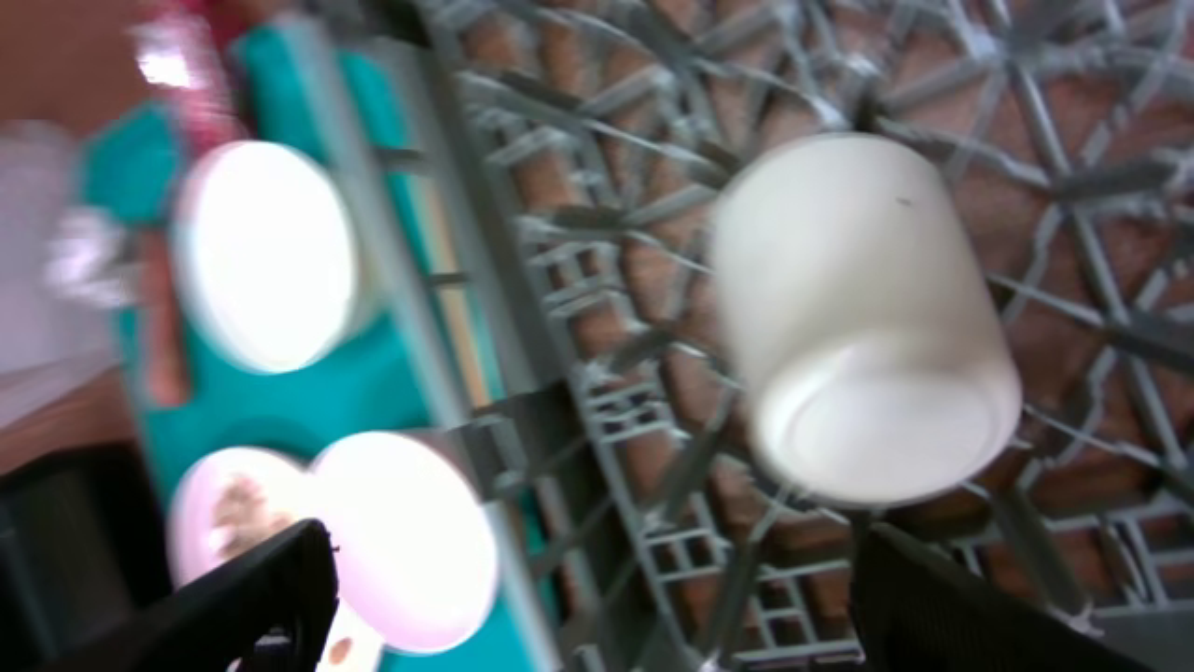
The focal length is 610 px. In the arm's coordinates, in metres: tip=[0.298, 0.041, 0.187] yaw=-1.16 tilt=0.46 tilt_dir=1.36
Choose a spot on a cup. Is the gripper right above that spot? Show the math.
Cup: at (860, 320)
Going straight down, the gripper lands at: (750, 350)
Gap right in the picture ≈ 0.038 m
Gap up in the picture ≈ 0.034 m
Picture right, in the arm's axes = (cos(yaw), sin(yaw)) = (cos(-1.16), sin(-1.16)) = (0.399, -0.917)
Picture up, in the arm's axes = (-sin(yaw), cos(yaw)) = (0.917, 0.399)
Move = gap right * picture right + gap up * picture up = 0.038 * (0.399, -0.917) + 0.034 * (0.917, 0.399) = (0.046, -0.021) m
Target = tip + move = (0.298, 0.041) + (0.046, -0.021) = (0.344, 0.020) m
Distance to move = sqrt(0.046^2 + (-0.021)^2) = 0.051 m
Lined up (within 0.02 m)? 0.051 >= 0.02, so no
